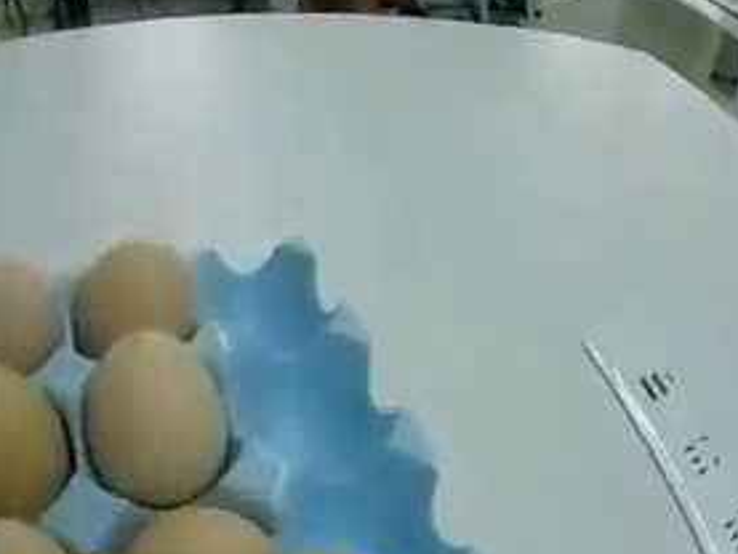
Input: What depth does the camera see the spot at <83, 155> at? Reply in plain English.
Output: I'd estimate 11.6 inches.
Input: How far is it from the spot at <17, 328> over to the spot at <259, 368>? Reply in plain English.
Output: Looks like 3.1 inches.
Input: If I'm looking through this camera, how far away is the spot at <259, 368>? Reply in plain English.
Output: The spot at <259, 368> sits about 7.1 inches away.
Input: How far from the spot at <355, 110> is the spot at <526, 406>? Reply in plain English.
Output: Around 9.8 inches, point to point.
